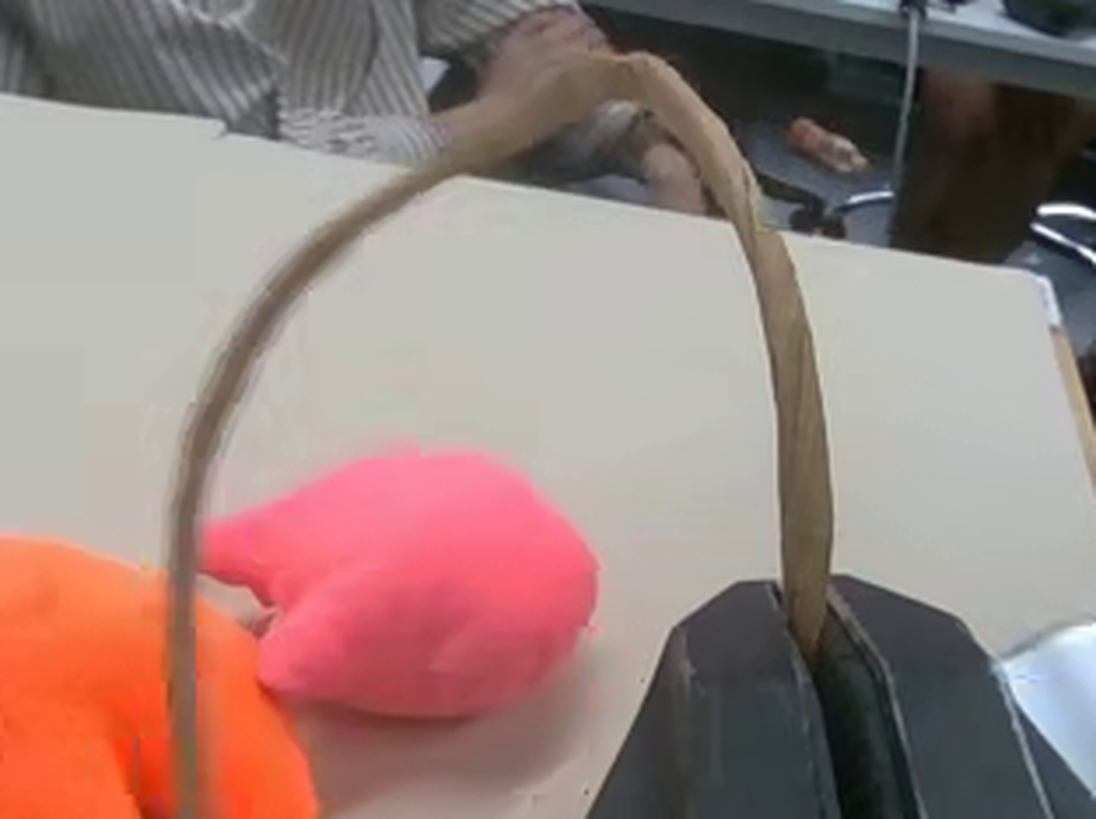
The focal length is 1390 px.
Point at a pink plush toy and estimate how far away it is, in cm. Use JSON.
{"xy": [428, 586], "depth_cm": 34.6}
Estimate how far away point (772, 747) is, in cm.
7.3
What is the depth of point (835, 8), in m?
1.163
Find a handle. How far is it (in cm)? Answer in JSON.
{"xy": [810, 586], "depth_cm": 8.9}
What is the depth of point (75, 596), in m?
0.329
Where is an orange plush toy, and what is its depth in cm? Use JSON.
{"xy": [19, 715], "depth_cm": 30.7}
